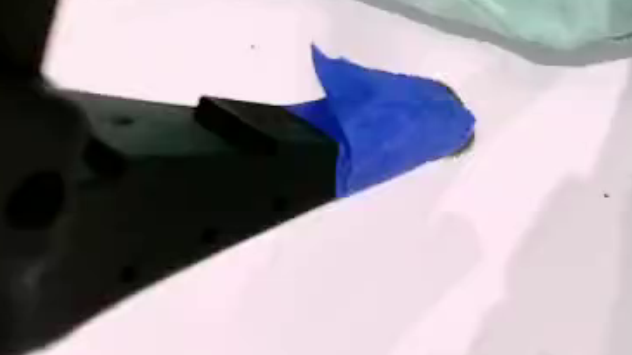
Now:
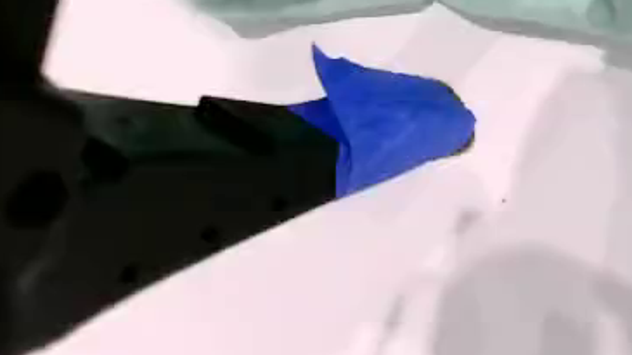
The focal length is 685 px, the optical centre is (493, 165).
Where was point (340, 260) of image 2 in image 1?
[407, 299]
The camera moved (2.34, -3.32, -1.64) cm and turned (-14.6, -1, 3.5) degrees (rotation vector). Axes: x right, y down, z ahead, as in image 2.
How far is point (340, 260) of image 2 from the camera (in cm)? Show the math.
Same point in image 1: (407, 299)
Lens distortion: small
With the camera's turn undone = (407, 299) rotated by (14.6, 1, -3.5) degrees = (423, 127)
Disparity in y = 127 - 260 = -133 px
Pixels from centre = 127 - 165 = -38 px
Depth = (focal length * move down - pixels from centre * move ahead) / disparity = (685 * (-3.32) - (-38) * (-1.64)) / (-133) = (-2274.2 - 62.32) / (-133) = -2336.52 / (-133) = 17.6 cm
